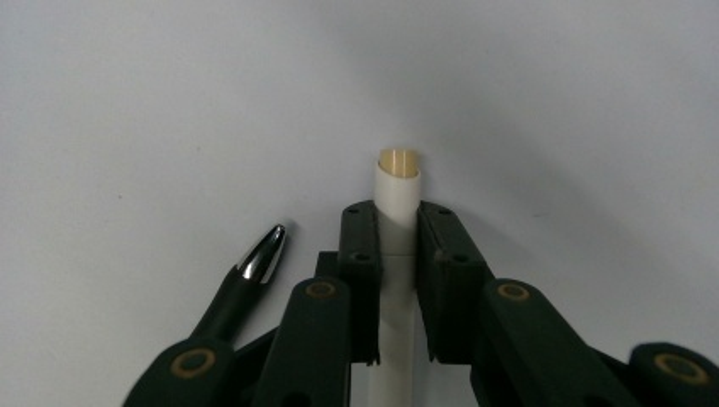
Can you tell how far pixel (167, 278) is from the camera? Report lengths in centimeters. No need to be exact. 11 centimeters.
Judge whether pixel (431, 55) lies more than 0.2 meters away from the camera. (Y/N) N.
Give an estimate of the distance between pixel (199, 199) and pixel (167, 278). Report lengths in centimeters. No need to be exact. 3 centimeters.
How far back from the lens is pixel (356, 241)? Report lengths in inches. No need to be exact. 3 inches.
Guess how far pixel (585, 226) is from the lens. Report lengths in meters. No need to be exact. 0.11 meters.
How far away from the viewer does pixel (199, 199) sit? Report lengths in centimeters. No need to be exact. 11 centimeters.
